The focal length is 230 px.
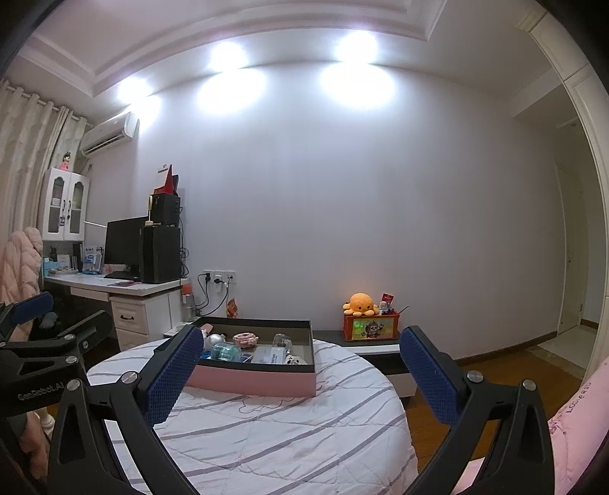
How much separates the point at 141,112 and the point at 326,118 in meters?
1.826

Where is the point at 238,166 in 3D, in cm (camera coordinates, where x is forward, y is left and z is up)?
(154.6, 43.7, 67.3)

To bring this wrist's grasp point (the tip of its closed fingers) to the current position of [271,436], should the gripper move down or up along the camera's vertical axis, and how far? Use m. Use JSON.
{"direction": "down", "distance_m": 0.180}

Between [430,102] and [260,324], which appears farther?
[430,102]

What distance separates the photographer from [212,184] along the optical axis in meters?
1.561

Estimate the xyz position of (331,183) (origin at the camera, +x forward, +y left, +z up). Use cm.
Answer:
(151.7, -21.4, 52.5)

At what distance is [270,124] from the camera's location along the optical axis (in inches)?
59.92

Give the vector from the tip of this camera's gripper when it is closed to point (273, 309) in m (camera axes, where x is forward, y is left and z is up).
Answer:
(1.432, 0.178, -0.289)

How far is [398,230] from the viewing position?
150.3 cm

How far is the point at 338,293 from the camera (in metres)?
1.538

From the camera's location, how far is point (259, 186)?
60.76 inches

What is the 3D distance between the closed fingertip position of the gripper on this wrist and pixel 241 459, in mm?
202

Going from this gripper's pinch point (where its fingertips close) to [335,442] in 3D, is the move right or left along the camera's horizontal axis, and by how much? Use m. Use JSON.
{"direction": "right", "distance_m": 0.041}

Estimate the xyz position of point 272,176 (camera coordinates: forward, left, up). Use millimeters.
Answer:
(1536, 187, 582)

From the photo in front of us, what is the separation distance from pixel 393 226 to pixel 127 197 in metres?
2.197

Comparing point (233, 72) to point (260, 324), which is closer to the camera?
point (260, 324)

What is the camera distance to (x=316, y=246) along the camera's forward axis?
153.7cm

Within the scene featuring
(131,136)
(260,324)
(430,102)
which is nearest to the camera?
(260,324)

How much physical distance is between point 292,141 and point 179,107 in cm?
115.1

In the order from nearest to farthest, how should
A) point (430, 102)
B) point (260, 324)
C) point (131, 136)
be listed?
point (260, 324), point (430, 102), point (131, 136)

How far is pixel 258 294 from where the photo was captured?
1565 mm

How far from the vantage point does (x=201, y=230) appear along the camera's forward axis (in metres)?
1.577

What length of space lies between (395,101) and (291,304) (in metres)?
1.787

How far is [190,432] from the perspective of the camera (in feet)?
0.709

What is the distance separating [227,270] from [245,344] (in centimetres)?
114.9

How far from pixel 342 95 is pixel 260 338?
5.921ft
